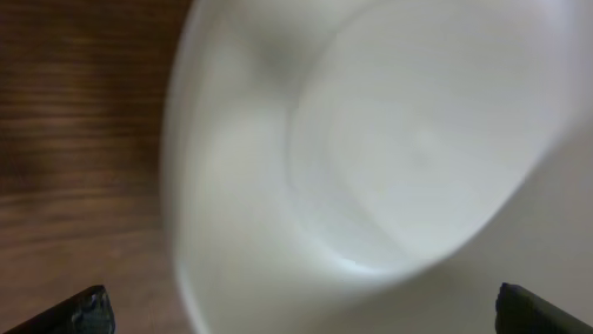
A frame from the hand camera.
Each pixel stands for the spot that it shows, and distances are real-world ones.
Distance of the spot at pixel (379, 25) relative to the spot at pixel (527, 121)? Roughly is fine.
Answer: 9 cm
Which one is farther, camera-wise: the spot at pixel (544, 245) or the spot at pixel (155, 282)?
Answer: The spot at pixel (544, 245)
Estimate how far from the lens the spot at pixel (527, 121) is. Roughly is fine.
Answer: 17 cm
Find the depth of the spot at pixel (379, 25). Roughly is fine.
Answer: 14 cm
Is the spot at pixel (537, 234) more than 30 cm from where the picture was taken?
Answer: Nope
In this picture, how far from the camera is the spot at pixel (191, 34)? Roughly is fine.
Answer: 12 cm
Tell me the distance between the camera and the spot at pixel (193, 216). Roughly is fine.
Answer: 13 cm
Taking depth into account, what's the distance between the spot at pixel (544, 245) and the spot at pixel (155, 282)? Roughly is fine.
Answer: 17 cm
